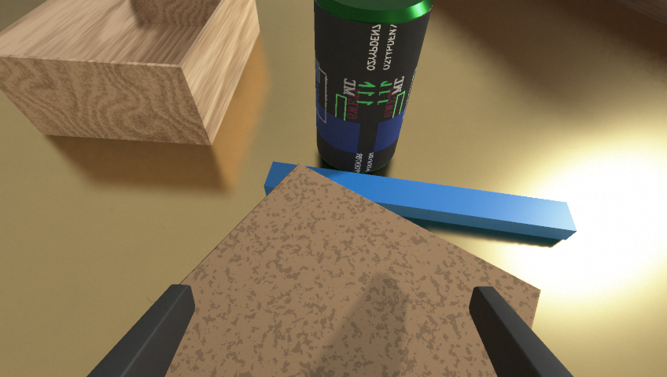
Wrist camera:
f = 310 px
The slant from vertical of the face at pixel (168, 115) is 0 degrees.
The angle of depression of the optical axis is 52 degrees.
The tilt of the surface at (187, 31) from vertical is 90 degrees.
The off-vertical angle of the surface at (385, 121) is 0 degrees.
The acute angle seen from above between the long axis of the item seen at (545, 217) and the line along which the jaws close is 9 degrees.
